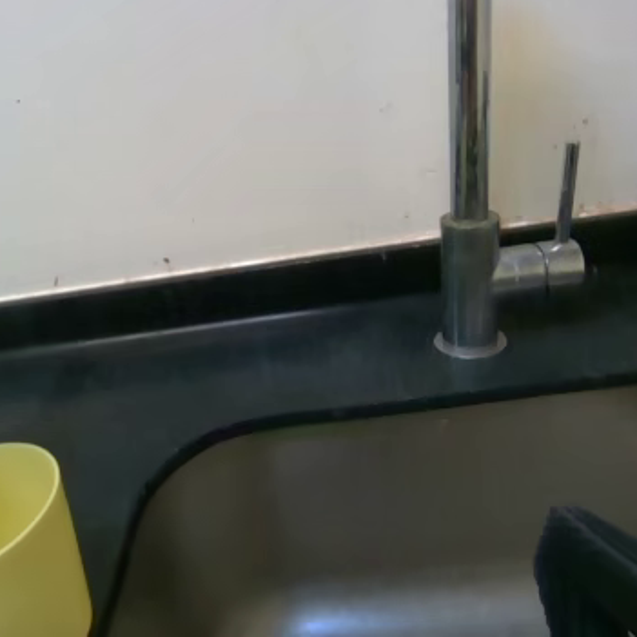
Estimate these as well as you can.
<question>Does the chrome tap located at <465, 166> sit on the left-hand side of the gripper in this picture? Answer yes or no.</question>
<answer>no</answer>
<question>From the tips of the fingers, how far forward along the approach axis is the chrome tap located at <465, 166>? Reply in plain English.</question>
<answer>The approach-axis offset between the TCP and the chrome tap located at <465, 166> is 29.7 centimeters.</answer>
